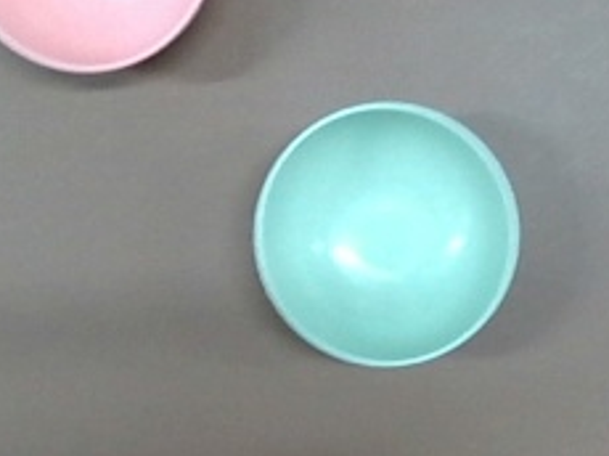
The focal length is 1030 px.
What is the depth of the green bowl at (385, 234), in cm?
55.0
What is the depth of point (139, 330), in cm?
59.6
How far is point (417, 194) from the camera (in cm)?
56.9
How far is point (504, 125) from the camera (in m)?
0.567
